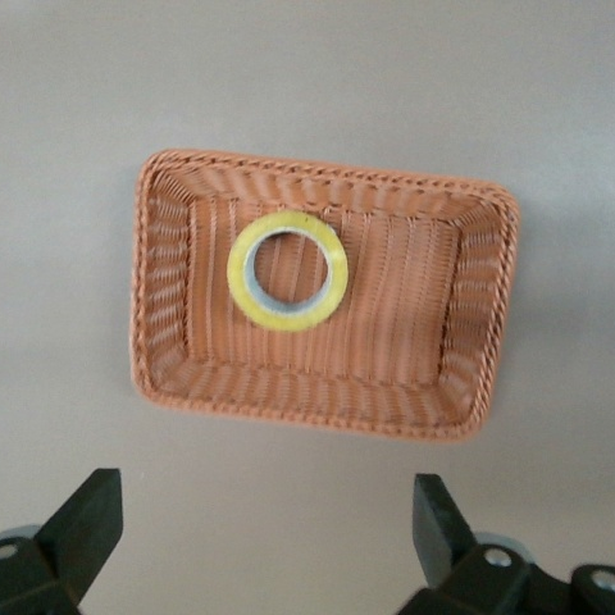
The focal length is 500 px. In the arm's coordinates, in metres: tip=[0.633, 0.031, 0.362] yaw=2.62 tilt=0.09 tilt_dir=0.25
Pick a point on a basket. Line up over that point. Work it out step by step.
Basket: pixel (310, 167)
Spot straight below the gripper: (310, 329)
Gap right in the picture ≈ 0.003 m
Gap up in the picture ≈ 0.147 m
Picture right, in the arm's axes = (cos(yaw), sin(yaw)) = (cos(2.62), sin(2.62)) = (-0.867, 0.498)
Picture up, in the arm's axes = (-sin(yaw), cos(yaw)) = (-0.498, -0.867)
Move = gap right × picture right + gap up × picture up = 0.003 × (-0.867, 0.498) + 0.147 × (-0.498, -0.867) = (-0.076, -0.126) m
New position = tip + move = (0.633, 0.031) + (-0.076, -0.126) = (0.557, -0.095) m
Distance to move = √((-0.076)² + (-0.126)²) = 0.147 m
Lined up before moving (within 0.02 m)? 0.147 ≥ 0.02, so no
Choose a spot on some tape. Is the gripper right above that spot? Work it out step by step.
Tape: pixel (286, 322)
Spot straight below the gripper: (310, 329)
Gap right in the picture ≈ -0.023 m
Gap up in the picture ≈ 0.008 m
Picture right, in the arm's axes = (cos(yaw), sin(yaw)) = (cos(2.62), sin(2.62)) = (-0.867, 0.498)
Picture up, in the arm's axes = (-sin(yaw), cos(yaw)) = (-0.498, -0.867)
Move = gap right × picture right + gap up × picture up = -0.023 × (-0.867, 0.498) + 0.008 × (-0.498, -0.867) = (0.016, -0.018) m
New position = tip + move = (0.633, 0.031) + (0.016, -0.018) = (0.649, 0.013) m
Distance to move = √(0.016² + (-0.018)²) = 0.024 m
Lined up (within 0.02 m)? 0.024 ≥ 0.02, so no
